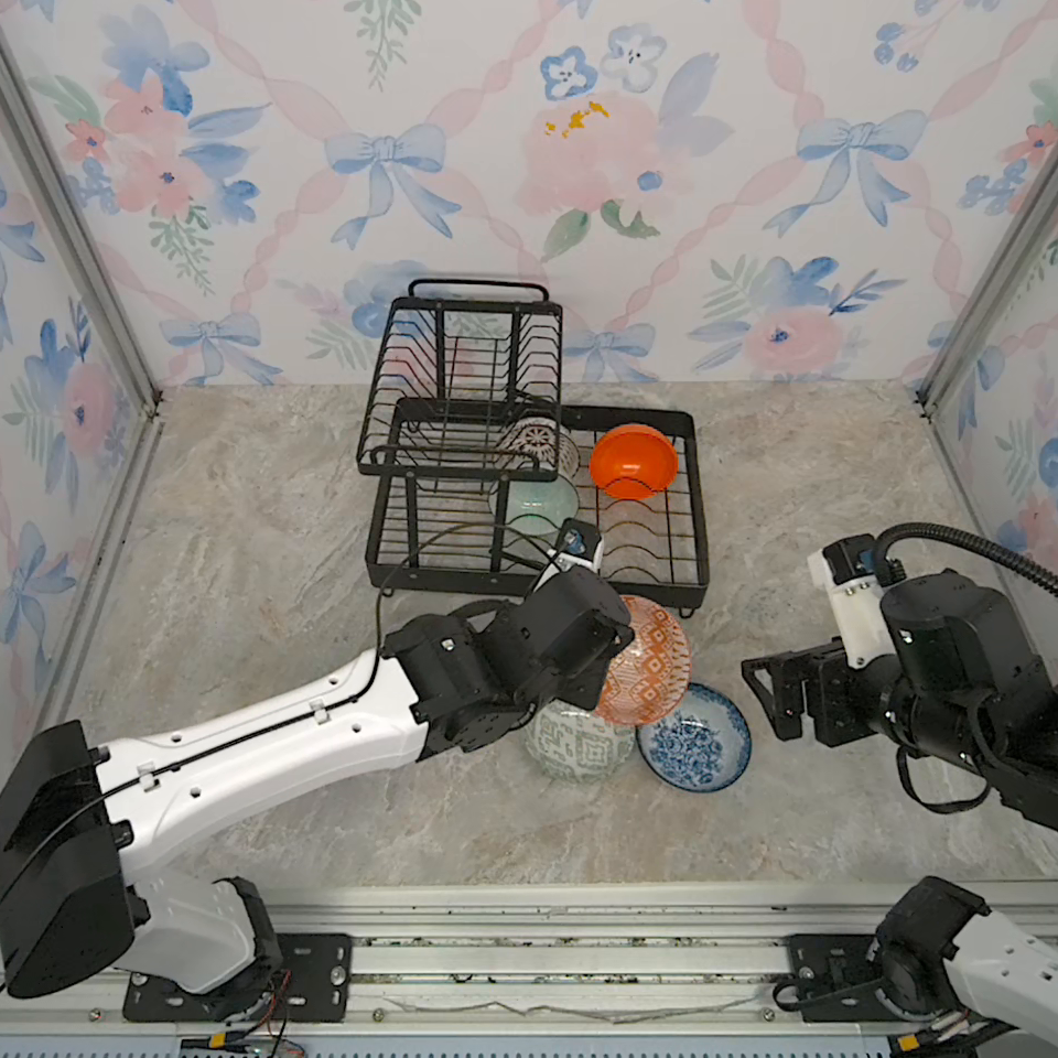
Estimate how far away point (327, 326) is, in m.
1.177
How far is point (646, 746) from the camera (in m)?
0.868
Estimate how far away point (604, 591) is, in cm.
58.2
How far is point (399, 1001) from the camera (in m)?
0.741
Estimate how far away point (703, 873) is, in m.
0.817
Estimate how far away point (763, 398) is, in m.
1.230
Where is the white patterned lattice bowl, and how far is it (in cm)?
(529, 453), 80.5 cm
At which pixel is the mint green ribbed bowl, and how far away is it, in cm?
(537, 509), 106.4 cm
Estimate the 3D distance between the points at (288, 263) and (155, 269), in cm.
17.6
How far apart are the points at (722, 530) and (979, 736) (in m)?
0.607
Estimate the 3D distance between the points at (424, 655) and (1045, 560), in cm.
89.2
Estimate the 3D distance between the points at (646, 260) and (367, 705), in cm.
78.9
